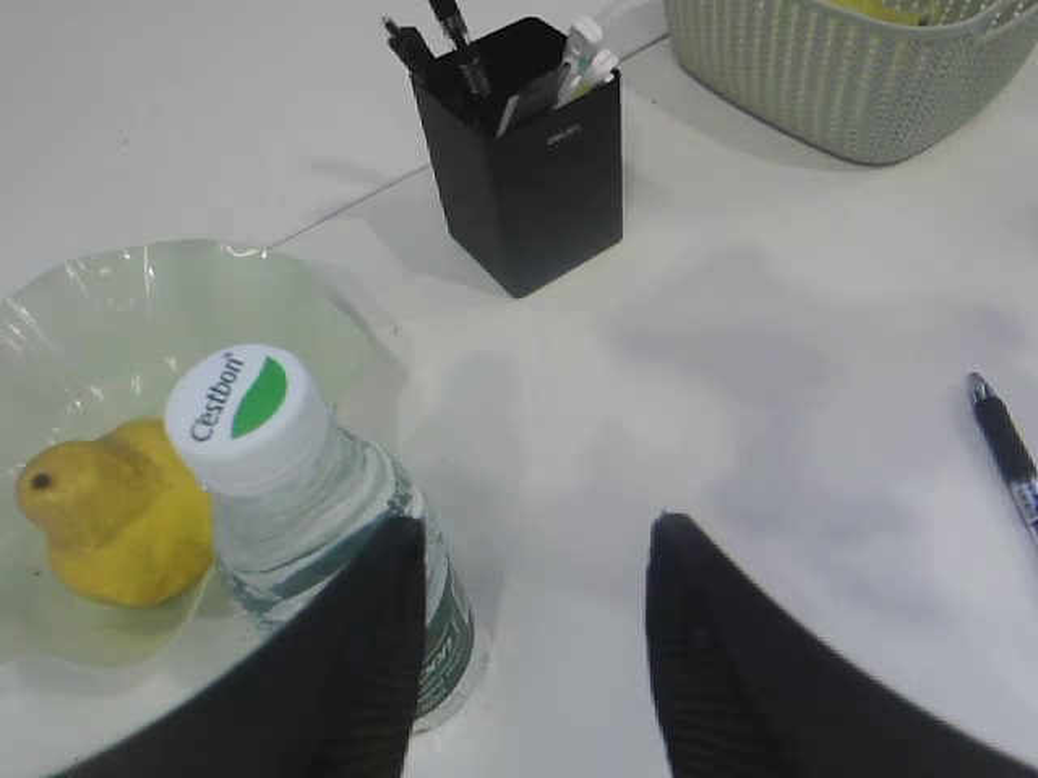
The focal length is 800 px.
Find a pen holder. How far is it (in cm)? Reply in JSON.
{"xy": [531, 195], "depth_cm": 38.2}
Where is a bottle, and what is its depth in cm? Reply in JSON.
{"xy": [300, 487], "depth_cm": 18.5}
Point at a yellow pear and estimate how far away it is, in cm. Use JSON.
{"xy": [120, 509], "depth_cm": 29.7}
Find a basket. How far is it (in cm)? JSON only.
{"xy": [870, 89], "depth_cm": 41.4}
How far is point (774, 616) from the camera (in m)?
0.088
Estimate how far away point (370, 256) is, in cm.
46.5
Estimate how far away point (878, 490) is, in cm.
33.7
